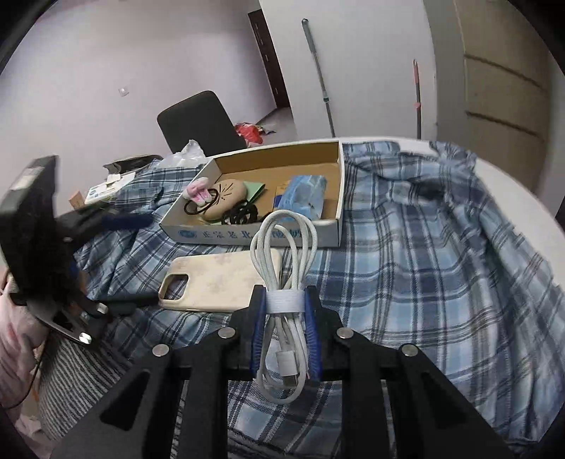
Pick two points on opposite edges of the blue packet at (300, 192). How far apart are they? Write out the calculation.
Physical size ~ 4.3 cm
Endpoints: (286, 188), (323, 200)
Size in the image = sqrt((323 - 286)**2 + (200 - 188)**2) = 39 px
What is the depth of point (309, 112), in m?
1.231
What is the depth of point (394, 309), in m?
0.159
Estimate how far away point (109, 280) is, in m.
0.273
